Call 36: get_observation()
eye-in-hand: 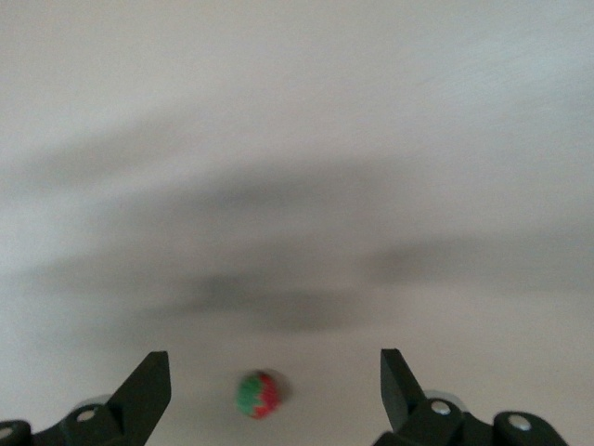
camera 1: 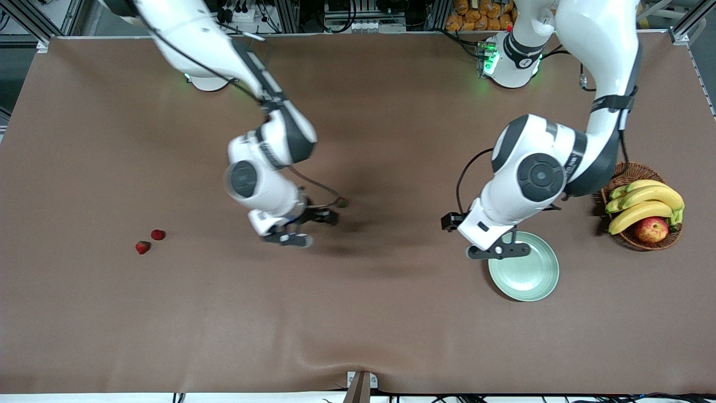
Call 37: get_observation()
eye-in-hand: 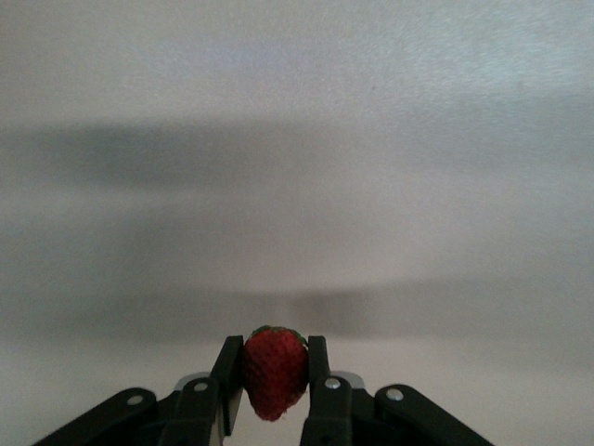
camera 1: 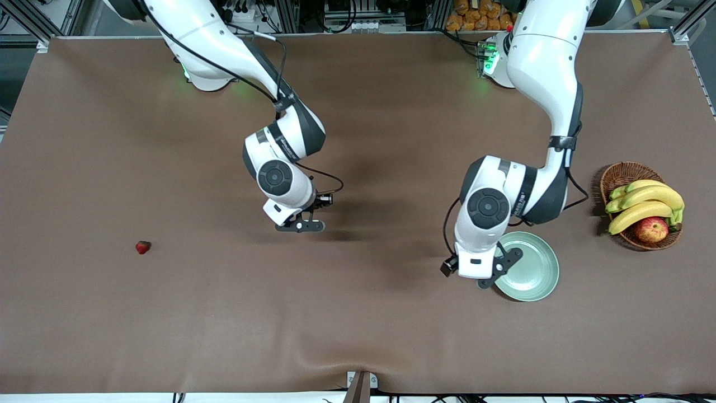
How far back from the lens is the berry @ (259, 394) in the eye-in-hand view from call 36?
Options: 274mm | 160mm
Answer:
274mm
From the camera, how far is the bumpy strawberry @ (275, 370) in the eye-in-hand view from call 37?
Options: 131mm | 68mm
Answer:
131mm
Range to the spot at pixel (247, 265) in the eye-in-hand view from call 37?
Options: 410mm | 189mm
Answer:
189mm
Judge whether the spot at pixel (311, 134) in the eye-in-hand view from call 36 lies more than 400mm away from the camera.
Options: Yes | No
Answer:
No
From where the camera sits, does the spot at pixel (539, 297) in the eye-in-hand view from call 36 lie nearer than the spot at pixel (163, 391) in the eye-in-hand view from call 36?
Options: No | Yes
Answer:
No
